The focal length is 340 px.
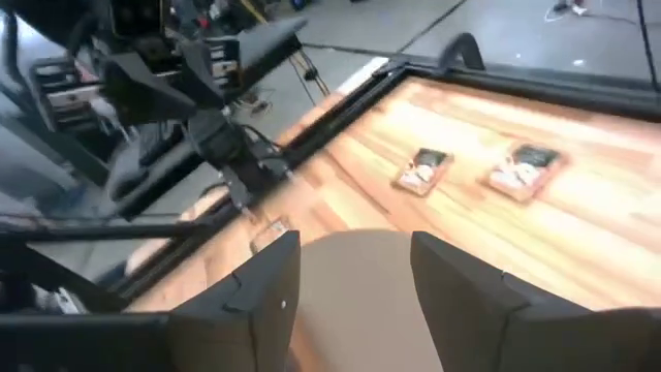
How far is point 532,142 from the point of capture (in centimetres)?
39.7

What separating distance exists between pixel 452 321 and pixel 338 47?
427.3cm

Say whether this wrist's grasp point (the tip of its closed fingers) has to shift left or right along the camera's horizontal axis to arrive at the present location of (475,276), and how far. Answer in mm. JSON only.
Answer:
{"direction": "right", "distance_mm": 22}

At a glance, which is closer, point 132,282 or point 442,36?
point 132,282

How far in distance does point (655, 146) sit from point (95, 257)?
4.120 m

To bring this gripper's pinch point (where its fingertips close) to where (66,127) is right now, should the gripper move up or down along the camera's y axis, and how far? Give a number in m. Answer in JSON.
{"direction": "up", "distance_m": 0.067}

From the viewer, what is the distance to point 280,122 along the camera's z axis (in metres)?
3.173

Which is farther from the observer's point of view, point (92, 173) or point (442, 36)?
point (92, 173)

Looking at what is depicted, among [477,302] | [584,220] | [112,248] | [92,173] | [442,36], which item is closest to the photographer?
[477,302]

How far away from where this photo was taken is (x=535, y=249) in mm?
309

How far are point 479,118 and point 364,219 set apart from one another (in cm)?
22.0

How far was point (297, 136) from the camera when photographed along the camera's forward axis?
69.7 centimetres

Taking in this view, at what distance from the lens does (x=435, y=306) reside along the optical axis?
0.088 m

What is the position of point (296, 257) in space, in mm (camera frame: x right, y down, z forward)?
(-8, 19, 90)

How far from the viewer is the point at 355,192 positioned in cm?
50.7

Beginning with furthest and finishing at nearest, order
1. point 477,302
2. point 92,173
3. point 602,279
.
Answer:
point 92,173
point 602,279
point 477,302

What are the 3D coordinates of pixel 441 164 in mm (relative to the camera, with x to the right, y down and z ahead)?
(153, -31, 448)

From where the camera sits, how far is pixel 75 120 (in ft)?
0.878

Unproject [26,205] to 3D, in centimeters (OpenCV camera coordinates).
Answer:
(-349.5, 19.7, 383.7)

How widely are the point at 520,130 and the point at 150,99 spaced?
1.360ft

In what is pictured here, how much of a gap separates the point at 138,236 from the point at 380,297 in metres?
0.447

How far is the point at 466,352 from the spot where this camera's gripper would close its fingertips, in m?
0.045

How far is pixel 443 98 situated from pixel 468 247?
0.301m

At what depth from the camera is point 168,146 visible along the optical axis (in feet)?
3.193

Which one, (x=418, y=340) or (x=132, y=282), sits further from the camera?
(x=132, y=282)

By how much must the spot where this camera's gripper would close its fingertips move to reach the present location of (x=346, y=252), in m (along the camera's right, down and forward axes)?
(0.014, 0.064, 0.322)

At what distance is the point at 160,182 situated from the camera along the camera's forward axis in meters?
0.881
